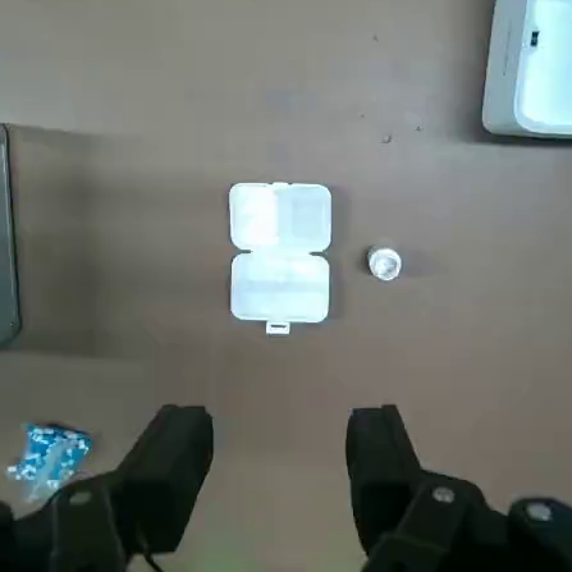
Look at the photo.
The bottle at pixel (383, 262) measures 1.5 inches across.
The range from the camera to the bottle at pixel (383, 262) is 20.9 inches.
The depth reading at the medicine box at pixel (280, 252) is 21.7 inches.
